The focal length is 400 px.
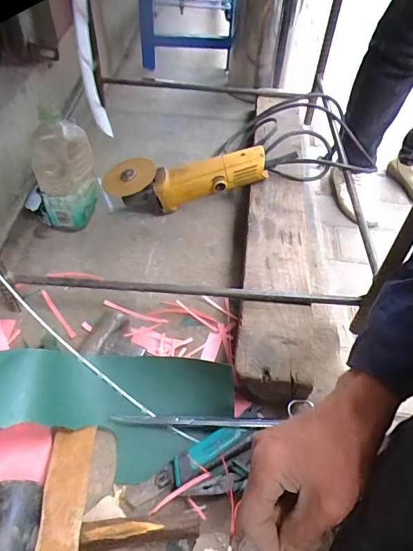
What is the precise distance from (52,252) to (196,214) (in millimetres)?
264

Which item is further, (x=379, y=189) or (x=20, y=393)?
(x=379, y=189)

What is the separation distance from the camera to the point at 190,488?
43.9cm

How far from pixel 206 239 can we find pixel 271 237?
0.400ft

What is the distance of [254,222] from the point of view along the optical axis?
2.156 feet

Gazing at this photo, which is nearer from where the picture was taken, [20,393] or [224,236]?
[20,393]

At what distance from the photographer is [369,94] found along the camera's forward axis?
0.868 metres

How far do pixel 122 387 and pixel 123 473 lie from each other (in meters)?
0.097

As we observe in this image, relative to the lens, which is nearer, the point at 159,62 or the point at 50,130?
the point at 50,130

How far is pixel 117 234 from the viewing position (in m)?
0.722

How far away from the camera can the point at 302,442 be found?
11.13 inches

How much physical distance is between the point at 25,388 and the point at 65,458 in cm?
8.8

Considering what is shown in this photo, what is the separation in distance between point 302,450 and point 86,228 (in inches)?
22.93

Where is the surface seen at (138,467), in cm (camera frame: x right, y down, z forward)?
(-8.0, 22.4, 46.4)

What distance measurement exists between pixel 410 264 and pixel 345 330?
0.523 m

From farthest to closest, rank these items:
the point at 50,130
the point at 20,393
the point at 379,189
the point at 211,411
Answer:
1. the point at 379,189
2. the point at 50,130
3. the point at 211,411
4. the point at 20,393

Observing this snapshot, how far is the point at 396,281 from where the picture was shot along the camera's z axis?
33.4cm

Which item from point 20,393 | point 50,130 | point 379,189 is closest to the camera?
point 20,393

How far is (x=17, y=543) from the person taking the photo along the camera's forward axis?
0.373 m

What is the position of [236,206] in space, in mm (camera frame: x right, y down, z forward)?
(57, -131, 756)

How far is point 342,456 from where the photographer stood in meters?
0.272

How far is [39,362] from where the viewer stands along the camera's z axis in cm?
45.8

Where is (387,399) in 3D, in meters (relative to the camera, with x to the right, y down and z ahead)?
(0.127, 0.087, 0.279)
